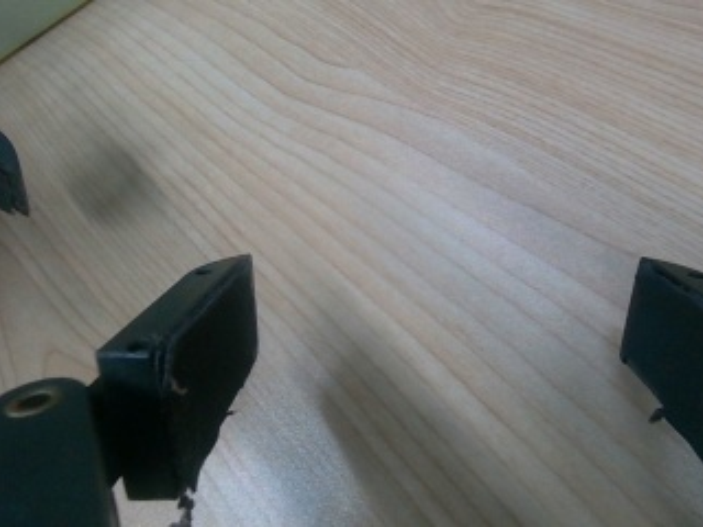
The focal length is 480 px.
depth at the spot at pixel (110, 141): 19 cm
proximity winner the spot at pixel (611, 163) vs the spot at pixel (128, 172): The spot at pixel (611, 163)
the spot at pixel (609, 273) camera distance: 11 cm
depth of the spot at pixel (449, 380): 11 cm
the spot at pixel (442, 326) depth from viewpoint: 12 cm
measured depth of the spot at pixel (359, 135): 15 cm
